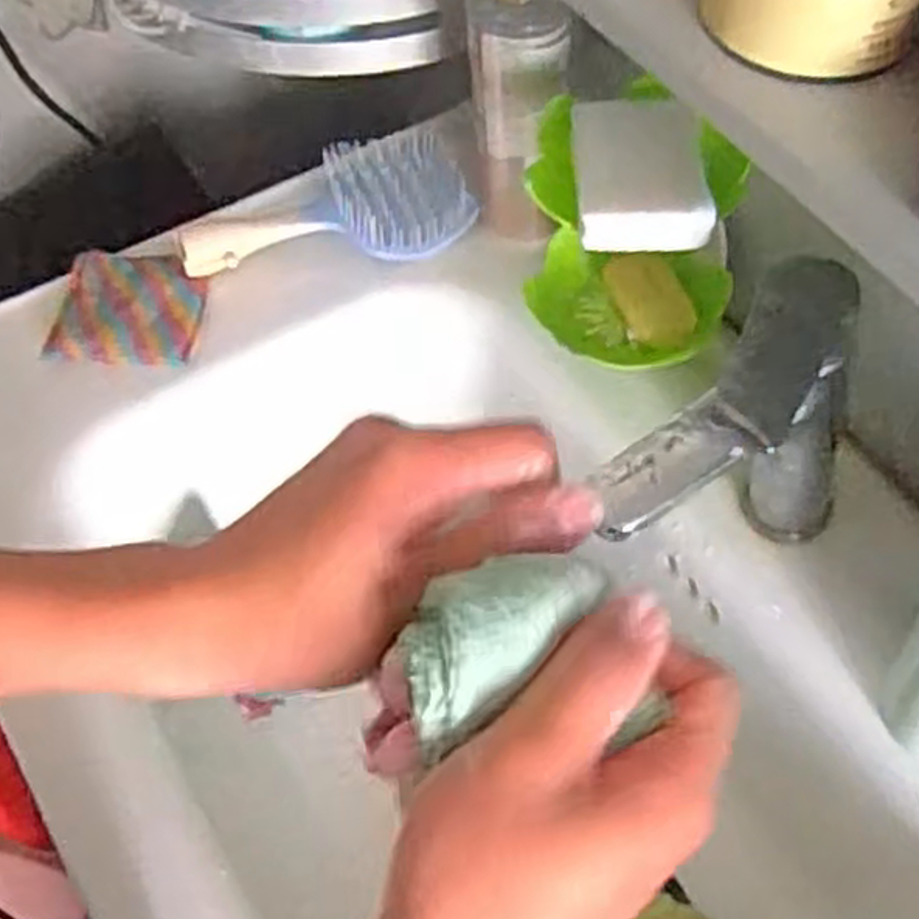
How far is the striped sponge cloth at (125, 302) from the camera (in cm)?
67.8
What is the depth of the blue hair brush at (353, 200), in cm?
71.1
